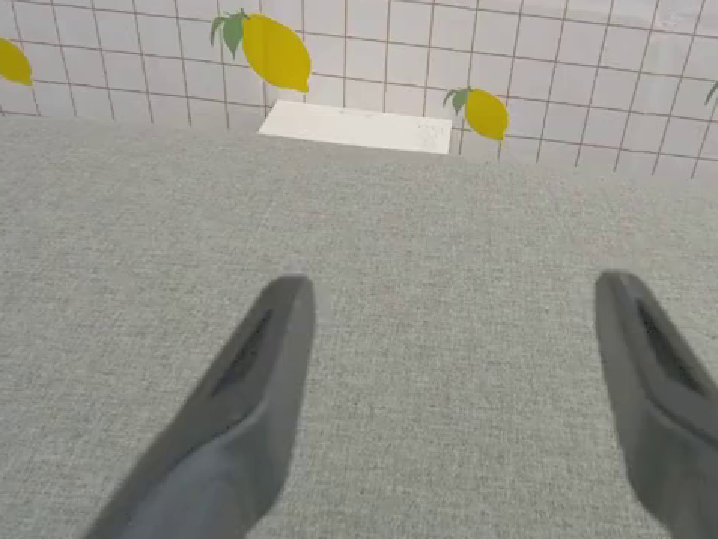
> Give me the range from the camera to the spot at (542, 503). [centimetres] Digits only.
21.7
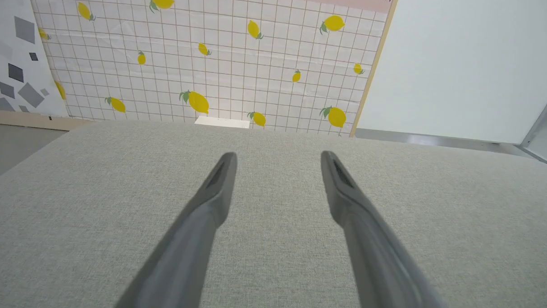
> Give me the range from the camera to the spot at (371, 263). [centimetres] Digits only.
7.5
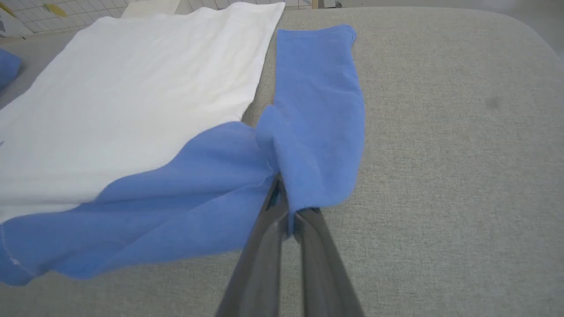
> Give me the range from the camera to the spot at (347, 261). [centimetres] Digits only.
16.5
